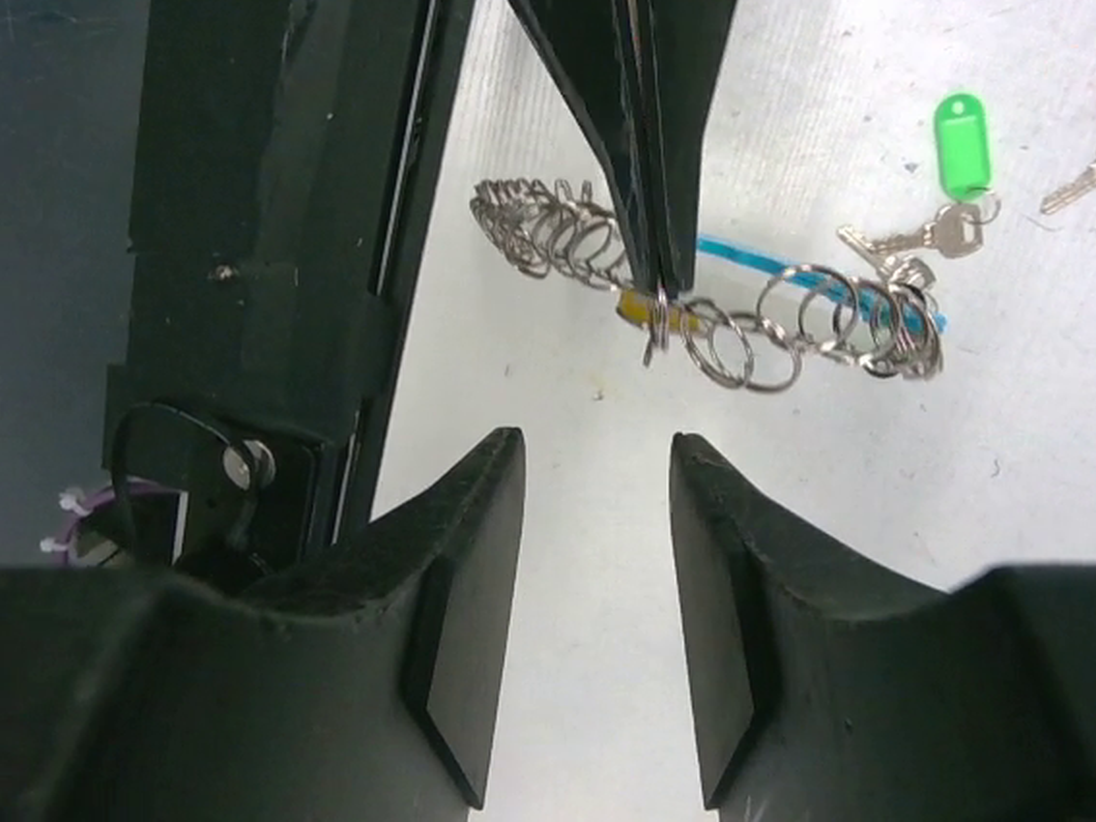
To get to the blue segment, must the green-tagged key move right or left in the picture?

left

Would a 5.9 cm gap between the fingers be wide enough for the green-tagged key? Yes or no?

yes

